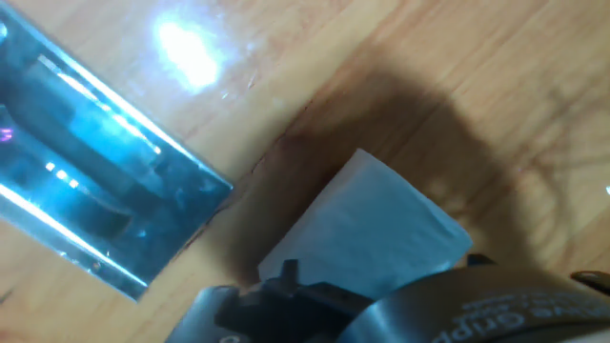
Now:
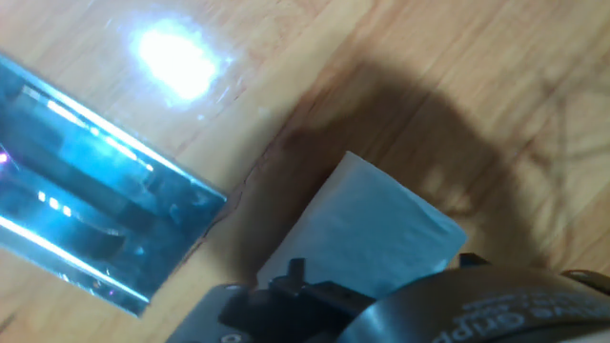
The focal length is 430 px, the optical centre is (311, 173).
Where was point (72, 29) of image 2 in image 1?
out of view
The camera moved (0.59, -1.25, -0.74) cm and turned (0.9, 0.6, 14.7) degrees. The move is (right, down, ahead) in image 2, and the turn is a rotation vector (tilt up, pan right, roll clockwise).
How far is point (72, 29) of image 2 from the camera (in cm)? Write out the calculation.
Match in image 1: out of view, so can't triangulate
Depth by eye ≈ 28.0 cm
